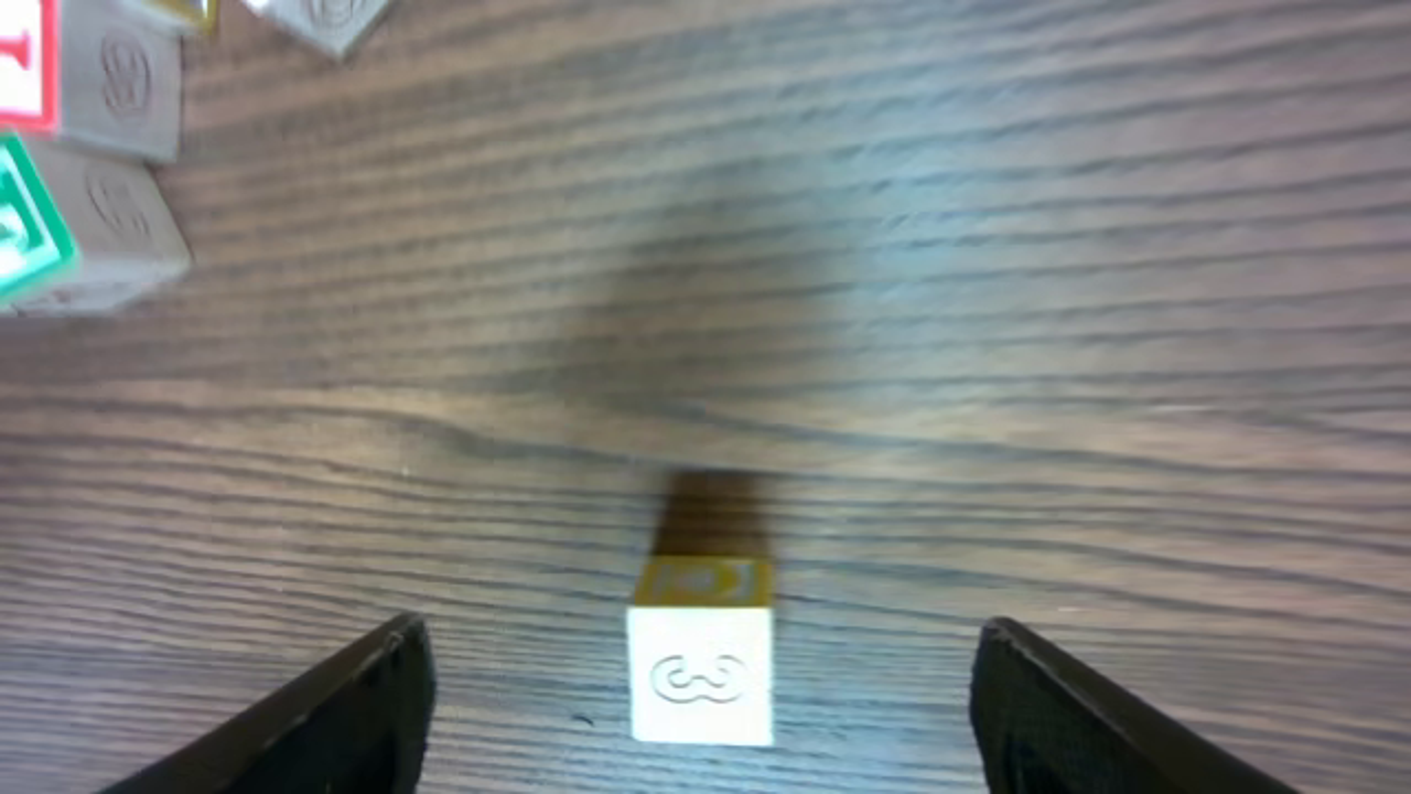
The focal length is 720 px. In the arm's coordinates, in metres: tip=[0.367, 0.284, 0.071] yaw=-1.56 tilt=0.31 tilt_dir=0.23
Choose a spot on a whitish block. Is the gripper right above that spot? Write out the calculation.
Whitish block: at (702, 603)
Going straight down, the gripper lands at: (723, 500)
Error right in the picture ≈ -0.003 m
Error up in the picture ≈ -0.015 m
Picture right, in the arm's axes = (cos(yaw), sin(yaw)) = (cos(-1.56), sin(-1.56)) = (0.011, -1.000)
Picture up, in the arm's axes = (-sin(yaw), cos(yaw)) = (1.000, 0.011)
Move = error right × picture right + error up × picture up = -0.003 × (0.011, -1.000) + (-0.015) × (1.000, 0.011) = (-0.015, 0.003) m
Target = tip + move = (0.367, 0.284) + (-0.015, 0.003) = (0.352, 0.287) m
Length of the move = √((-0.015)² + 0.003²) = 0.015 m
Lined up (within 0.02 m)? 0.015 < 0.02, so yes
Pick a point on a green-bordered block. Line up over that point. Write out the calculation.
Green-bordered block: at (95, 250)
Going straight down, the gripper lands at: (723, 500)
Error right in the picture ≈ -0.134 m
Error up in the picture ≈ 0.057 m
Picture right, in the arm's axes = (cos(yaw), sin(yaw)) = (cos(-1.56), sin(-1.56)) = (0.011, -1.000)
Picture up, in the arm's axes = (-sin(yaw), cos(yaw)) = (1.000, 0.011)
Move = error right × picture right + error up × picture up = -0.134 × (0.011, -1.000) + 0.057 × (1.000, 0.011) = (0.056, 0.135) m
Target = tip + move = (0.367, 0.284) + (0.056, 0.135) = (0.423, 0.419) m
Length of the move = √(0.056² + 0.135²) = 0.146 m
Lined up before moving (within 0.02 m)? 0.146 ≥ 0.02, so no
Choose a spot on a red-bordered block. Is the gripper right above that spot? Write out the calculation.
Red-bordered block: at (36, 78)
Going straight down, the gripper lands at: (723, 500)
Error right in the picture ≈ -0.138 m
Error up in the picture ≈ 0.091 m
Picture right, in the arm's axes = (cos(yaw), sin(yaw)) = (cos(-1.56), sin(-1.56)) = (0.011, -1.000)
Picture up, in the arm's axes = (-sin(yaw), cos(yaw)) = (1.000, 0.011)
Move = error right × picture right + error up × picture up = -0.138 × (0.011, -1.000) + 0.091 × (1.000, 0.011) = (0.089, 0.139) m
Target = tip + move = (0.367, 0.284) + (0.089, 0.139) = (0.456, 0.423) m
Length of the move = √(0.089² + 0.139²) = 0.165 m
Lined up (within 0.02 m)? 0.165 ≥ 0.02, so no
